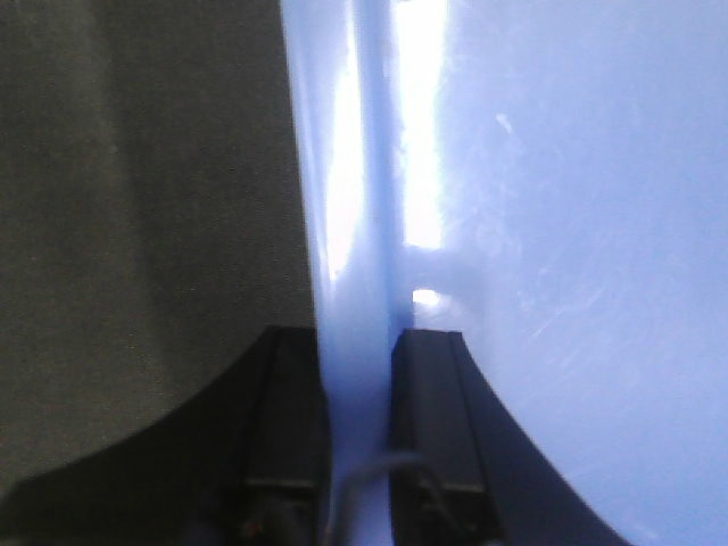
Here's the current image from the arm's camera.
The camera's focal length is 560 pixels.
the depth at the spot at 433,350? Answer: 4.0 in
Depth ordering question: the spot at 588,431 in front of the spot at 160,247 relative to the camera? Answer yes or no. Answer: Yes
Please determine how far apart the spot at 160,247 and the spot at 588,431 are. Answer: 7.5 in
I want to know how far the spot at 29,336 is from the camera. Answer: 10.4 in
